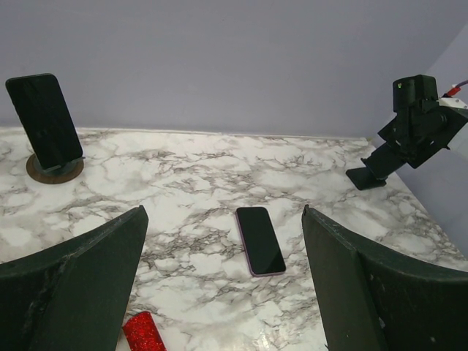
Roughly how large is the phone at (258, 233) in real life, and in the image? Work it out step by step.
Physical size ~ 14.4 cm
Edge pixels: (252, 207), (269, 275)
Size in pixels = sqrt((269 - 252)**2 + (275 - 207)**2) = 70 px
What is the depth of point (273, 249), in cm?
55.0
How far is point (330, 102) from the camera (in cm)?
80.1
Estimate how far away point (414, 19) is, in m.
0.673
